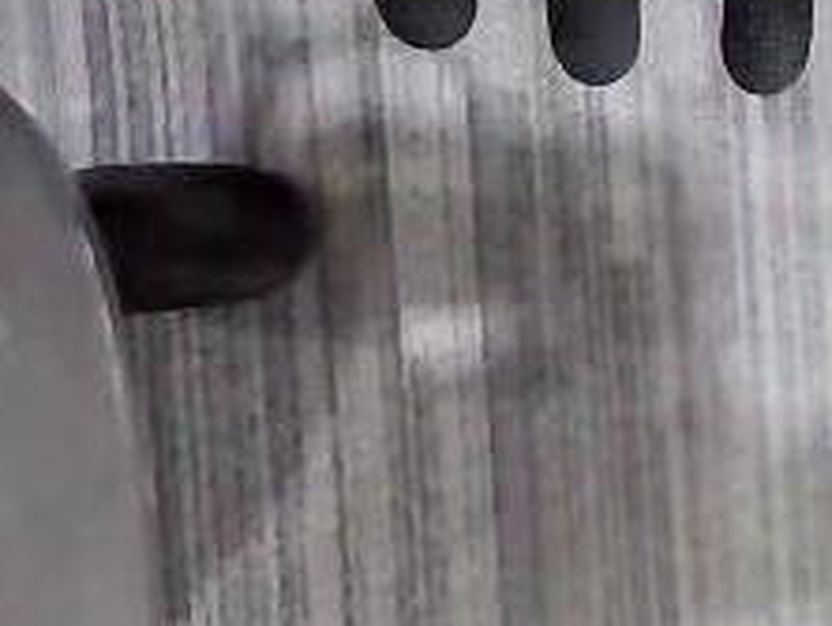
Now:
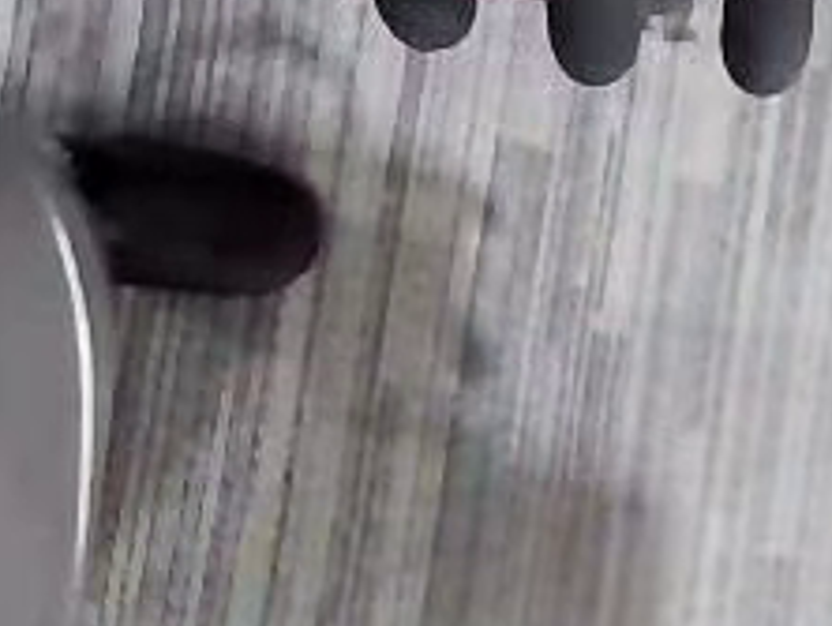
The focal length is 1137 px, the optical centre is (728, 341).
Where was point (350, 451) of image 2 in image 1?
[392, 429]
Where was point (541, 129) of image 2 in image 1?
[507, 65]
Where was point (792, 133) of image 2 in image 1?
hidden
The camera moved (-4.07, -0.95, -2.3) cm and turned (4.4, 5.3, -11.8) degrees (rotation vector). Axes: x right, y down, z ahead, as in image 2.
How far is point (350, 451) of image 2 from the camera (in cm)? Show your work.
Match in image 1: (392, 429)
Lens distortion: small
With the camera's turn undone = (392, 429) rotated by (-4.4, -5.3, 11.8) degrees = (251, 437)
Parallax in x = 251 − 350 = -99 px
Pixels from centre = 251 − 728 = -477 px
Depth = (focal length × move right − pixels from centre × move ahead) ÷ parallax = (1137 × (-4.07) − (-477) × (-2.3)) ÷ (-99) = (-4627.59 − 1097.1) ÷ (-99) = -5724.69 ÷ (-99) = 57.8 cm
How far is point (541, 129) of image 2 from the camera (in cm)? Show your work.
Match in image 1: (507, 65)
Lens distortion: small
With the camera's turn undone = (507, 65) rotated by (-4.4, -5.3, 11.8) degrees = (454, 101)
Parallax in x = 454 − 541 = -87 px
Pixels from centre = 454 − 728 = -274 px
Depth = (focal length × move right − pixels from centre × move ahead) ÷ parallax = (1137 × (-4.07) − (-274) × (-2.3)) ÷ (-87) = (-4627.59 − 630.2) ÷ (-87) = -5257.79 ÷ (-87) = 60.4 cm
